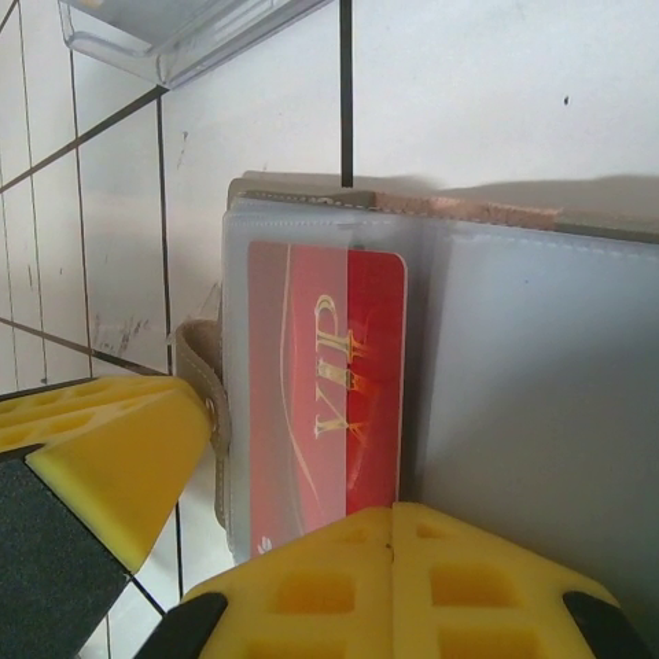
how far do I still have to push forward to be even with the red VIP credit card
roughly 1.1 inches
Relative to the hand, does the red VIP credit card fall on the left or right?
left
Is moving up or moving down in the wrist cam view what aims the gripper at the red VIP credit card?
up
